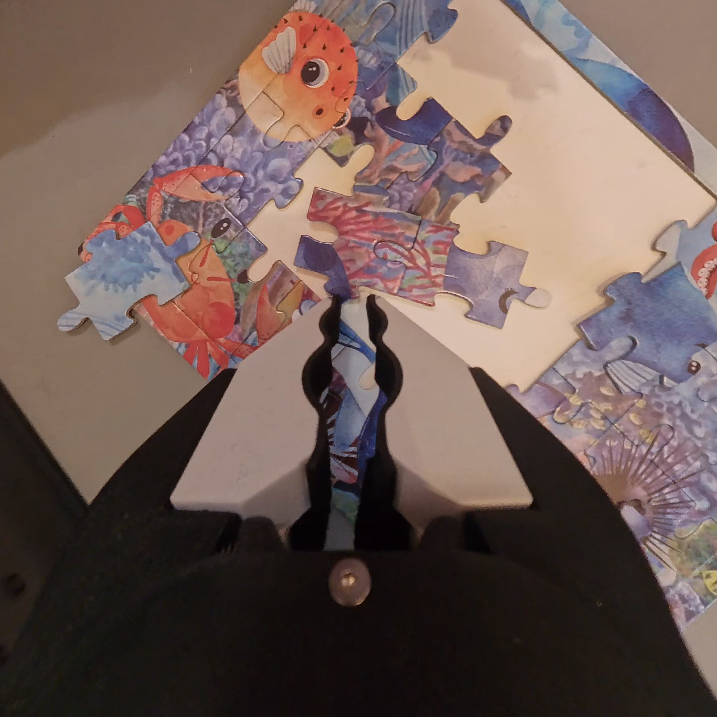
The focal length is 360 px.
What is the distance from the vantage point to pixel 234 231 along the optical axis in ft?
0.506

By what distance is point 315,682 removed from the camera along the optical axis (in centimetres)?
4.4

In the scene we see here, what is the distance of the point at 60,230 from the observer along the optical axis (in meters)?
0.158

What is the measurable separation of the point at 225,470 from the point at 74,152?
0.573 ft

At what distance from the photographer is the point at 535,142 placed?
144 mm

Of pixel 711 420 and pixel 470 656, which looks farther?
pixel 711 420

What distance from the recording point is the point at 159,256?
0.155m

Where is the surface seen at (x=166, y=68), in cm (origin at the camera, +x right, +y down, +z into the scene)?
(-8.5, -12.8, 14.8)

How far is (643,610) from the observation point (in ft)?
0.176

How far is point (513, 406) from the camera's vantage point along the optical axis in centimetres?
8.5

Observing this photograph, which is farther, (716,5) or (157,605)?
(716,5)

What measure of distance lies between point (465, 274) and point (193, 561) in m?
0.136

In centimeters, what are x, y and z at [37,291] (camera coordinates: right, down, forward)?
(-14.8, -3.2, 16.2)

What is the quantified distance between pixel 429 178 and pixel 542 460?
0.401 ft

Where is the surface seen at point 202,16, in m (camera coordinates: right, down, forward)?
(-0.068, -0.149, 0.145)

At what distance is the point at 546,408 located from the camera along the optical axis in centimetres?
15.5

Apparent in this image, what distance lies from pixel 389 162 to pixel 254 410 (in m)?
0.122

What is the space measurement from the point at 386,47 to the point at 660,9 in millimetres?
110

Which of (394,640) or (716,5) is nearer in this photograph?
(394,640)

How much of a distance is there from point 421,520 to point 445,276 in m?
0.105

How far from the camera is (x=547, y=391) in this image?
0.508 feet
